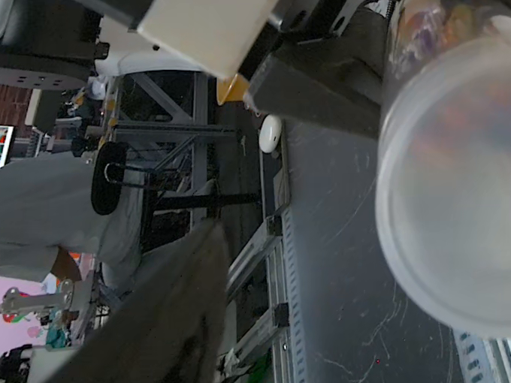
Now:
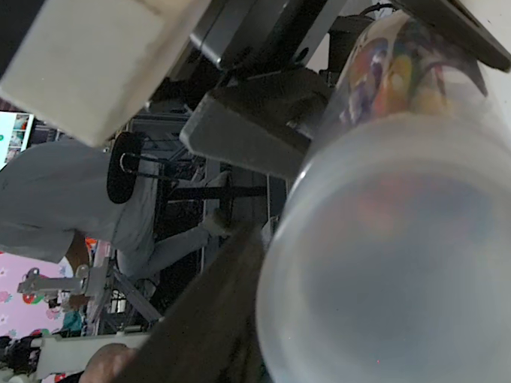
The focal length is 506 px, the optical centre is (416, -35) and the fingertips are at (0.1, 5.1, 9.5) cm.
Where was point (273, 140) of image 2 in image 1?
[332, 96]
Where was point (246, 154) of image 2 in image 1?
[308, 110]
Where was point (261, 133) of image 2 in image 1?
[322, 89]
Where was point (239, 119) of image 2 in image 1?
[301, 77]
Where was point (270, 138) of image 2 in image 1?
[330, 94]
